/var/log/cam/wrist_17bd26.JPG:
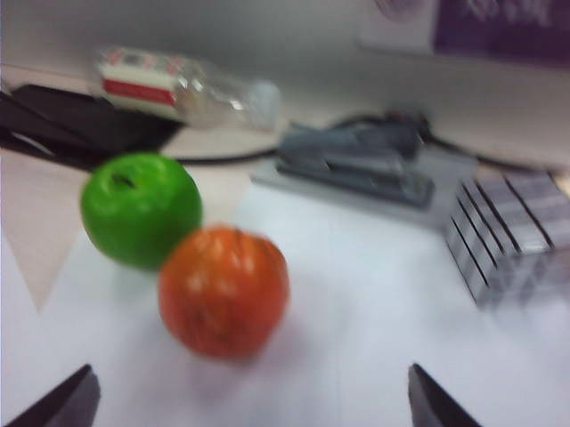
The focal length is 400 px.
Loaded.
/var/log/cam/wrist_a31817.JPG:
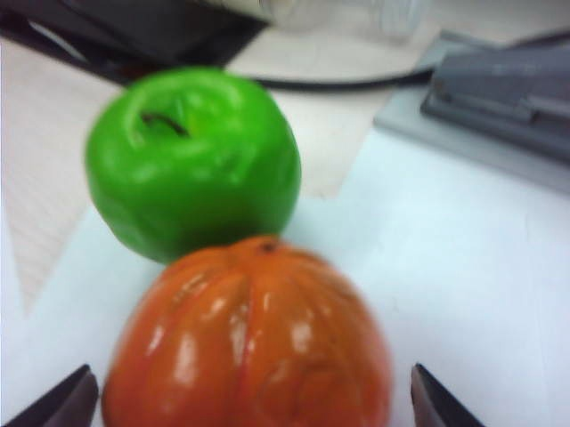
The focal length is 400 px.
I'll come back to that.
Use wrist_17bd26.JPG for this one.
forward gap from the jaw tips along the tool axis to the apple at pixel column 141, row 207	0.163 meters
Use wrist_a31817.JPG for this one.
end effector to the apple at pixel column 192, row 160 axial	0.060 meters
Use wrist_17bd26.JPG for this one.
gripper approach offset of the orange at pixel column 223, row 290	0.095 meters
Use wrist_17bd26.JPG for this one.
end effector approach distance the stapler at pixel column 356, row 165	0.250 meters
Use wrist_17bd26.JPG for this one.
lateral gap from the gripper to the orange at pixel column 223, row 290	0.027 meters to the left
